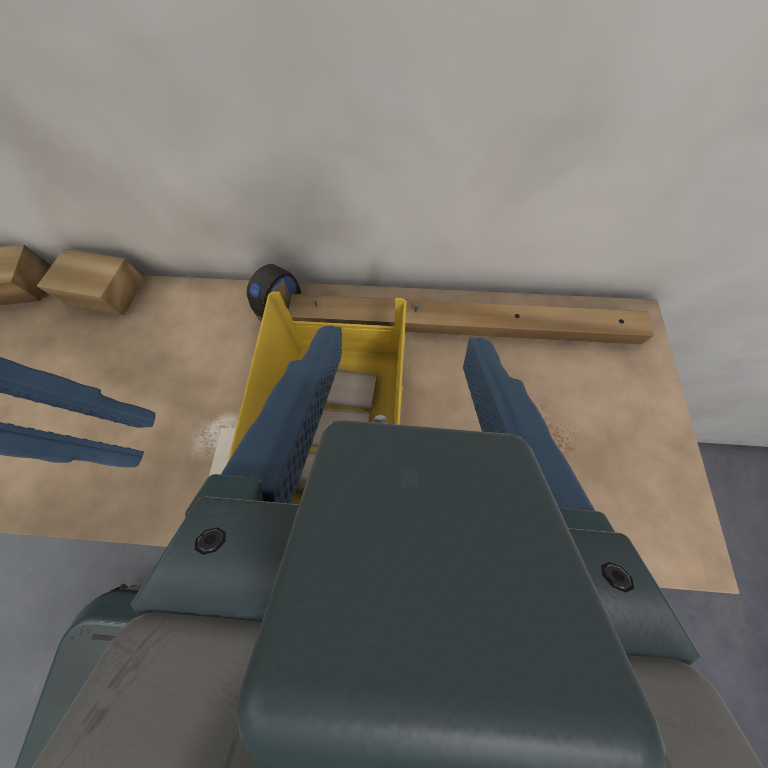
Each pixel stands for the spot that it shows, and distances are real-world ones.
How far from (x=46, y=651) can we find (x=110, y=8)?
1.549m

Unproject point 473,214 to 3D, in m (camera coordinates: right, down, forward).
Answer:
(0.107, -0.202, 0.403)

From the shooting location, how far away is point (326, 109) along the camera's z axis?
31.1cm

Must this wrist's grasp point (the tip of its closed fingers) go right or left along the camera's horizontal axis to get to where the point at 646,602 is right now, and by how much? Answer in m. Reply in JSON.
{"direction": "right", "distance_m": 0.031}

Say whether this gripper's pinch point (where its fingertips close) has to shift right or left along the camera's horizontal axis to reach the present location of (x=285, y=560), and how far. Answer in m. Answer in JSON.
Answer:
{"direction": "left", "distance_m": 0.019}

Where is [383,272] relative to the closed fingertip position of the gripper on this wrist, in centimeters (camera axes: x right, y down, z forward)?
(-1.0, -14.9, 34.1)

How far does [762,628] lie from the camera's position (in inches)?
39.65

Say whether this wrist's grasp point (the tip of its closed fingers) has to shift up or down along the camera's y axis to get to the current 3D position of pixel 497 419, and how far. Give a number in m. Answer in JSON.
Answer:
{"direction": "down", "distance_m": 0.030}

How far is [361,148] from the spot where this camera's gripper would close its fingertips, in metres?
0.282

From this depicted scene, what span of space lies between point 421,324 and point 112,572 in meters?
1.313

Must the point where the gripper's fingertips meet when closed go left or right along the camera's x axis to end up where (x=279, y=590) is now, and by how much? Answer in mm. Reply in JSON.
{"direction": "left", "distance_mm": 19}

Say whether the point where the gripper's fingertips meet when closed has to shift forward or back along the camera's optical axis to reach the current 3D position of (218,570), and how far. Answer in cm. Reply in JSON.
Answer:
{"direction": "back", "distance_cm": 11.5}

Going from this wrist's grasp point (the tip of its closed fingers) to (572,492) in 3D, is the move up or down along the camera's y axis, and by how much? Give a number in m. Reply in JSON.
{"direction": "down", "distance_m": 0.045}

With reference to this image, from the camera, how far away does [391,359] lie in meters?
0.470

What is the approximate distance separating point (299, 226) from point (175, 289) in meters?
0.238

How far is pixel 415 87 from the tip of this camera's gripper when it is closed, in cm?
26.7

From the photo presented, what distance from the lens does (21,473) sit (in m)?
0.423

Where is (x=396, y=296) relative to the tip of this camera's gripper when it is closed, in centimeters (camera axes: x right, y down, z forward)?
(0.9, -11.5, 34.7)

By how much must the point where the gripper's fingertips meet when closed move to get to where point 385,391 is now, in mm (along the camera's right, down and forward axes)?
(-8, 28, 284)

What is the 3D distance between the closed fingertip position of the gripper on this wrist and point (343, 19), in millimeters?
272
